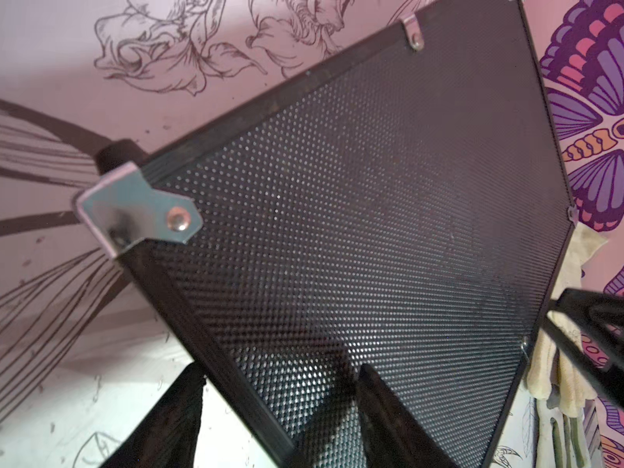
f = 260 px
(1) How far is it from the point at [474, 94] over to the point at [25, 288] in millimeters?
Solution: 231
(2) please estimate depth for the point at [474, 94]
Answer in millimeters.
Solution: 162
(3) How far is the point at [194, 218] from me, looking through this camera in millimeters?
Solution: 76
